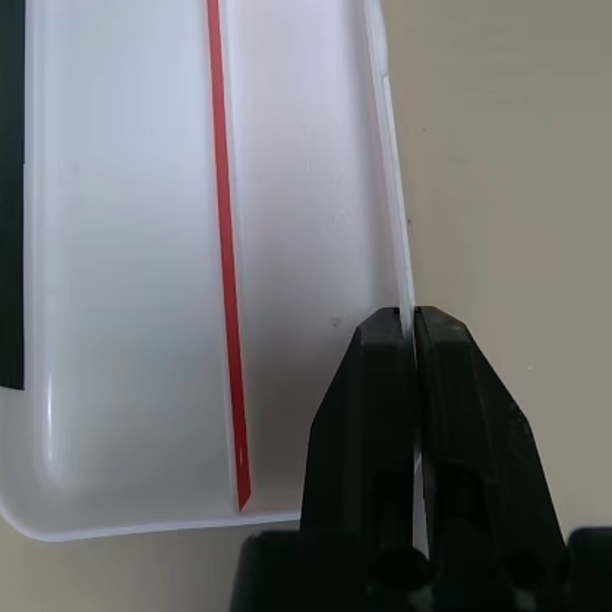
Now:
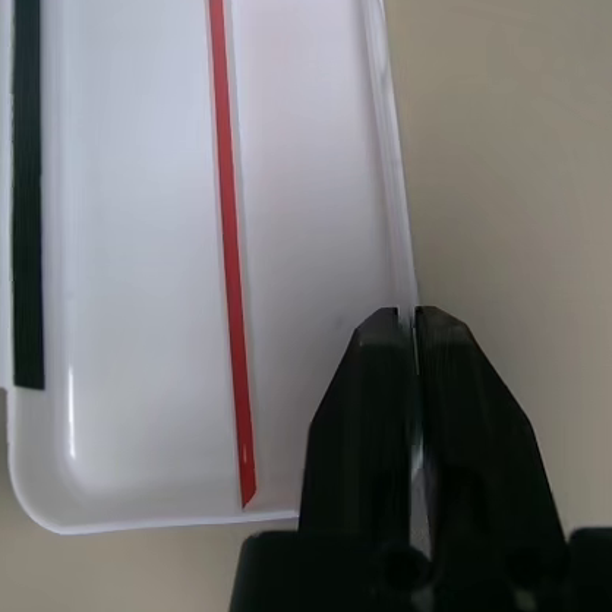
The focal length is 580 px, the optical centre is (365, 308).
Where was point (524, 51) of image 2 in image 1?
out of view
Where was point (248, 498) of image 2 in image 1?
moved
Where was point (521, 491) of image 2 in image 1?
on the gripper
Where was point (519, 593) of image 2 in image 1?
on the gripper
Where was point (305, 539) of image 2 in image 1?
on the gripper
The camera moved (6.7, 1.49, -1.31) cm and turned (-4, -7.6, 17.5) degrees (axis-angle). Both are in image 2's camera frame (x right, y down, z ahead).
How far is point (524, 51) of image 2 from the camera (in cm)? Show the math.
Same point in image 1: out of view, so can't triangulate
Estimated depth ~ 12.7 cm
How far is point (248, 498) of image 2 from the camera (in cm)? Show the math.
Same point in image 1: it moved, so can't triangulate
Estimated depth ~ 11.6 cm
